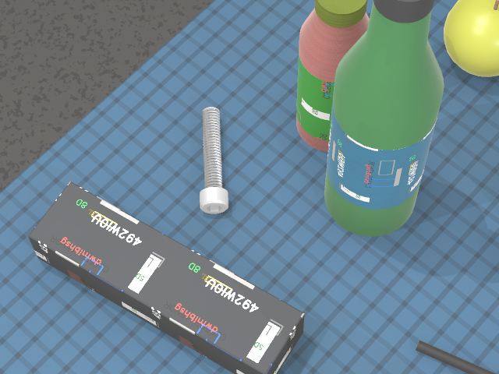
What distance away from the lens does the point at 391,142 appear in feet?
2.021

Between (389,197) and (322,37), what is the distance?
0.105 m

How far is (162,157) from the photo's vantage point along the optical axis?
75.5cm

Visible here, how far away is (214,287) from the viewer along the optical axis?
2.208 feet

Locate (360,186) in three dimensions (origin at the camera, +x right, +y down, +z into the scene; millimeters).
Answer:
(66, 0, 668)

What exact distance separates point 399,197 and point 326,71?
3.50 inches

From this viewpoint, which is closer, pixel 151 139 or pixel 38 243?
pixel 38 243

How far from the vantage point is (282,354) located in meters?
0.667

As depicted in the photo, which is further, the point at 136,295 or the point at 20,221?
the point at 20,221

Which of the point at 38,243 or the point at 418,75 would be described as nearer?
the point at 418,75

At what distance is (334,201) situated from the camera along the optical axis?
70.9 centimetres

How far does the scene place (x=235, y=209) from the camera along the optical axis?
736 millimetres

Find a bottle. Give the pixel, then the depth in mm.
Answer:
(383,119), 599 mm

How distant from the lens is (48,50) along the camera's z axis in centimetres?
156.6

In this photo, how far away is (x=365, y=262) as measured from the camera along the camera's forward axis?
0.717 m

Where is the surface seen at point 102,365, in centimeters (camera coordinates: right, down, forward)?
(-9.0, 11.0, 68.9)

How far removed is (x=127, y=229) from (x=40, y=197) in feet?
0.274

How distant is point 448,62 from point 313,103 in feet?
0.430
